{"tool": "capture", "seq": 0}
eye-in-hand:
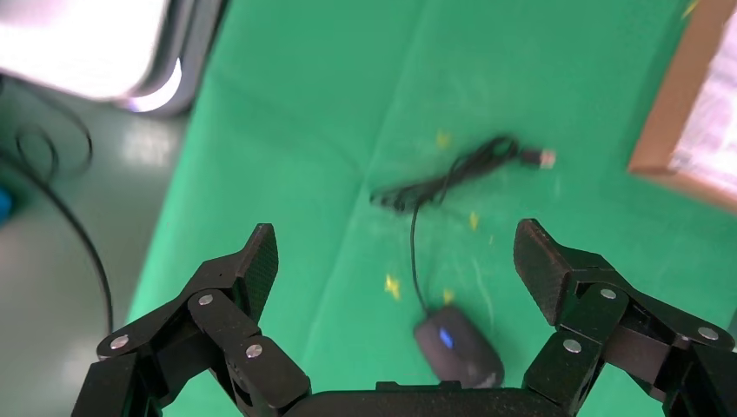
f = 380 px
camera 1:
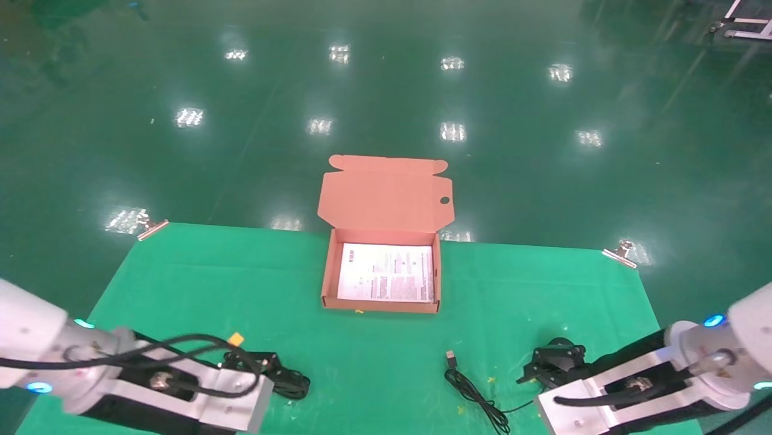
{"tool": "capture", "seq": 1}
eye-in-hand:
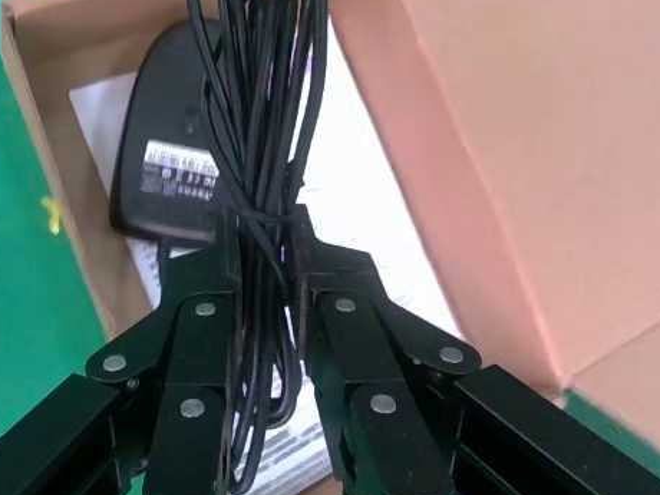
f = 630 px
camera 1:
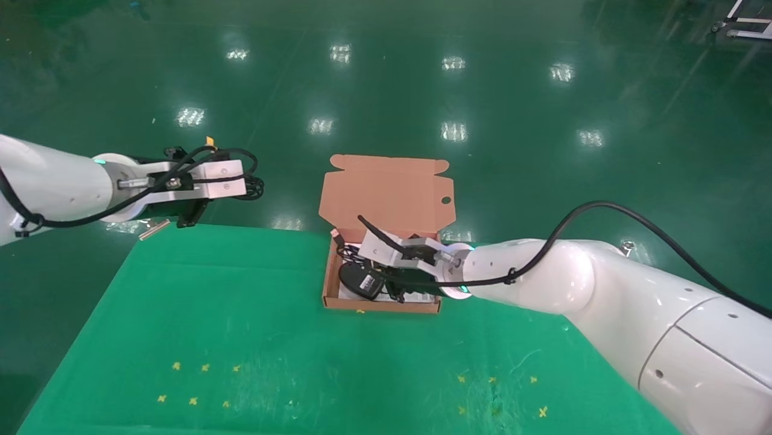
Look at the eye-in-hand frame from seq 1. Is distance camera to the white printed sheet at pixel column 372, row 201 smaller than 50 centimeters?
yes

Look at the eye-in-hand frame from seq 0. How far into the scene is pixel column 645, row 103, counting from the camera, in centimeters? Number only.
37.0

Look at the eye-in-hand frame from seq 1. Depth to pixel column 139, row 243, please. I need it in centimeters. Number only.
27.1

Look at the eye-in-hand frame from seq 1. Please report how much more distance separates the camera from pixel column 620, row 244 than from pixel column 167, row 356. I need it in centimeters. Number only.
23.2

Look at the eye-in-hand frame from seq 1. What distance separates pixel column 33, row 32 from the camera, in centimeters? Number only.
23.4

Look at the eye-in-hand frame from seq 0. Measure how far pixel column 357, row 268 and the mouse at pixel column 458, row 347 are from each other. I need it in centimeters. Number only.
11.7

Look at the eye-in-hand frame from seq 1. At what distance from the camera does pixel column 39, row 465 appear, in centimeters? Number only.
7.5

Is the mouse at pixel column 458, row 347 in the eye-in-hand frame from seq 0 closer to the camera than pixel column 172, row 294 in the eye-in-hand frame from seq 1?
no

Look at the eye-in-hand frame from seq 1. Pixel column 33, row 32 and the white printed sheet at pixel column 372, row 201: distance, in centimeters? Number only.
18.5

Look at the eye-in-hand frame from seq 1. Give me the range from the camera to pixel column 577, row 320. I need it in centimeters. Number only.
31.6

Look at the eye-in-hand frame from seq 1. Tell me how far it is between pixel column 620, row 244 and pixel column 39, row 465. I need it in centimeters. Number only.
31.7

